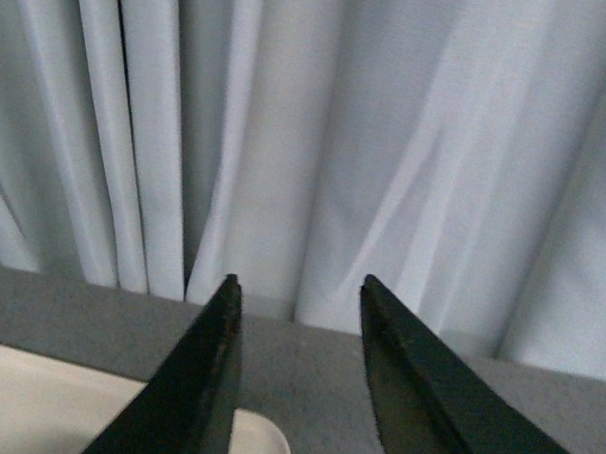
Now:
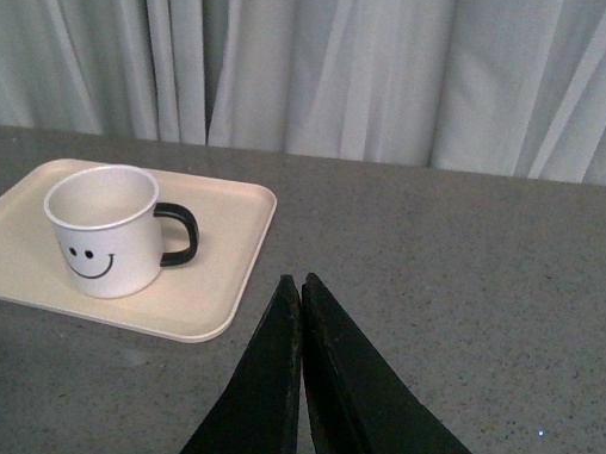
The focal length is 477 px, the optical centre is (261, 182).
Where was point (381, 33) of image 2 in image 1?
[461, 190]
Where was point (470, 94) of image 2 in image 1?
[591, 282]
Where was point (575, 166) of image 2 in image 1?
out of view
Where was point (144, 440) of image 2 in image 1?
out of view
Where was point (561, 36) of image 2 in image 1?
out of view
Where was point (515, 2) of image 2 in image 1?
out of view
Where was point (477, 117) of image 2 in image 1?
[597, 312]
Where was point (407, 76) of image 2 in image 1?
[488, 241]
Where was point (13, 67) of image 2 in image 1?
out of view
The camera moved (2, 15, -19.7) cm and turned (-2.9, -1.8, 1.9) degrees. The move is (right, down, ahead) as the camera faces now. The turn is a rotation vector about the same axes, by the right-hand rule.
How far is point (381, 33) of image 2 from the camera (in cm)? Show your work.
Same point in image 1: (461, 190)
Lens distortion: small
Corrected for the turn = (461, 190) rotated by (2.9, 1.8, -1.9) degrees = (479, 159)
Disparity in y = 159 - 33 = 126 px
Pixels from centre = 159 - 182 = -23 px
Depth = (focal length * move down - pixels from centre * move ahead) / disparity = (477 * 15 - (-23) * (-19.7)) / 126 = (7155 - 453.1) / 126 = 6701.9 / 126 = 53.2 cm
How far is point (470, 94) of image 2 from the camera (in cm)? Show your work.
Same point in image 1: (591, 282)
Lens distortion: small
Corrected for the turn = (591, 282) rotated by (2.9, 1.8, -1.9) degrees = (613, 248)
Disparity in y = 248 - 94 = 154 px
Pixels from centre = 248 - 182 = 66 px
Depth = (focal length * move down - pixels from centre * move ahead) / disparity = (477 * 15 - 66 * (-19.7)) / 154 = (7155 - (-1300.2)) / 154 = 8455.2 / 154 = 54.9 cm
